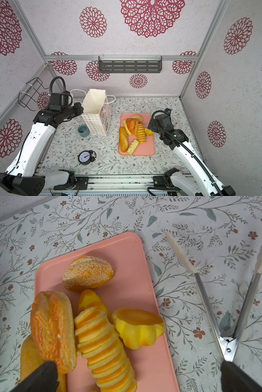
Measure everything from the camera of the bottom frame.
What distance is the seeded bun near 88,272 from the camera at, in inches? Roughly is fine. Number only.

13

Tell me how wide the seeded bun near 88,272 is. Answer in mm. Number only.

66

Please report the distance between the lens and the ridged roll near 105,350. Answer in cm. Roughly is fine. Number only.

25

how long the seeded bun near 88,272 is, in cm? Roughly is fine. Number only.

10

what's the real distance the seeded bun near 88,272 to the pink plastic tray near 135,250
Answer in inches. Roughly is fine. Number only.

4

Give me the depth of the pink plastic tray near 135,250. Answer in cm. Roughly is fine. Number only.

38

